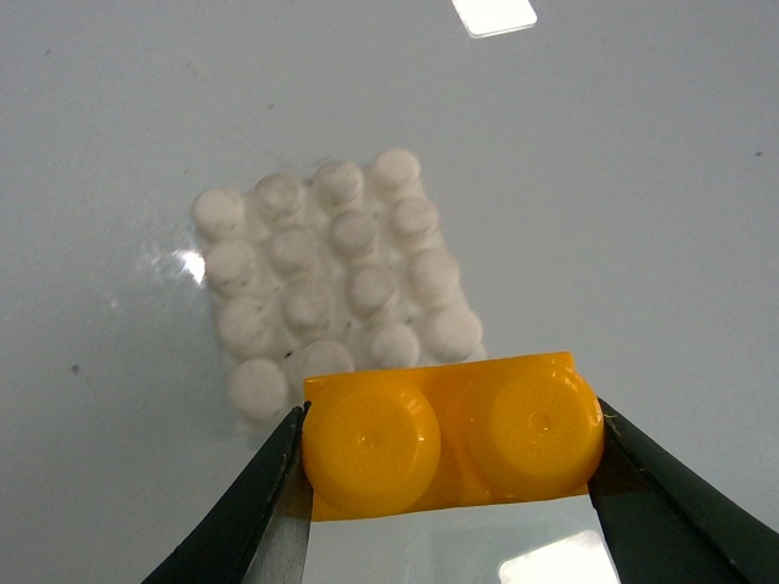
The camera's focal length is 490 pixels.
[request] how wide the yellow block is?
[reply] 2.8 cm.
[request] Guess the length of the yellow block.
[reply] 5.5 cm.
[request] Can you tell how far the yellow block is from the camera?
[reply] 9.1 cm.
